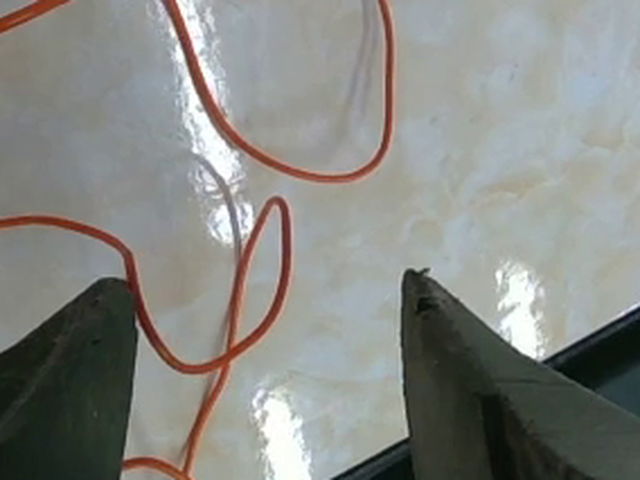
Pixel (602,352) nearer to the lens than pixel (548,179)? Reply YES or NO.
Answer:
NO
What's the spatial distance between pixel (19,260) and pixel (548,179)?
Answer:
They're about 160 mm apart.
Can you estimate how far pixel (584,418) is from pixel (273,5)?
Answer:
Roughly 142 mm.
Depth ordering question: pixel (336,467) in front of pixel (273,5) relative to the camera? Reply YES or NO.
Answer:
NO
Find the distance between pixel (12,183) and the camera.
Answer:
Approximately 185 mm.
